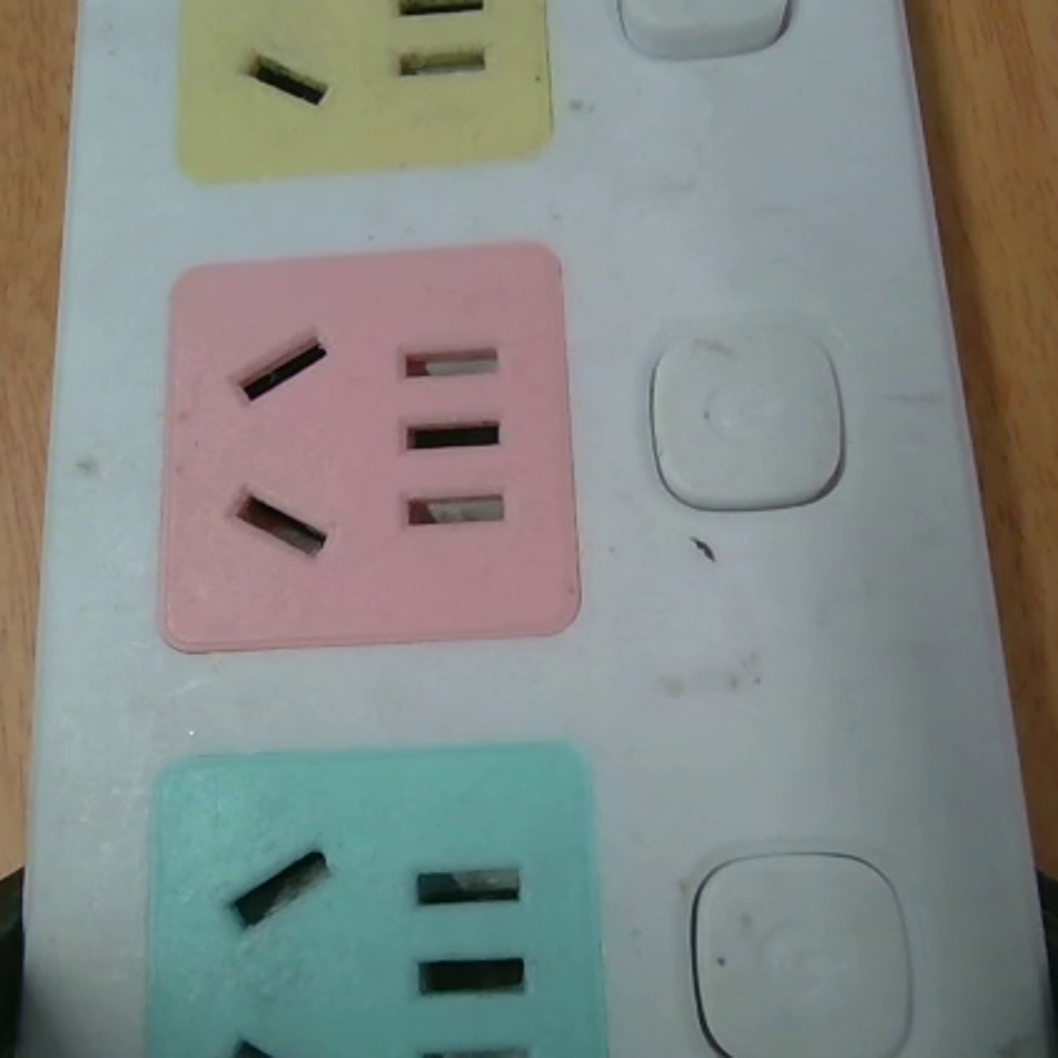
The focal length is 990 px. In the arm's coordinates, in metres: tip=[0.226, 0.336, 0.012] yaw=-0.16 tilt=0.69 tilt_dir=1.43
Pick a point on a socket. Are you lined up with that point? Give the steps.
Socket: at (379, 979)
Spot straight below the gripper: (525, 908)
Offset right in the image ≈ -0.011 m
Offset up in the image ≈ -0.002 m
Image right, in the arm's axes = (cos(yaw), sin(yaw)) = (cos(-0.16), sin(-0.16)) = (0.987, -0.159)
Image up, in the arm's axes = (-sin(yaw), cos(yaw)) = (0.159, 0.987)
Move = offset right · image right + offset up · image up = -0.011 · (0.987, -0.159) + (-0.002) · (0.159, 0.987) = (-0.011, 0.000) m
New position = tip + move = (0.226, 0.336) + (-0.011, 0.000) = (0.215, 0.336) m
Length of the move = √((-0.011)² + 0.000²) = 0.011 m
Lined up (within 0.02 m)? 0.011 < 0.02, so yes
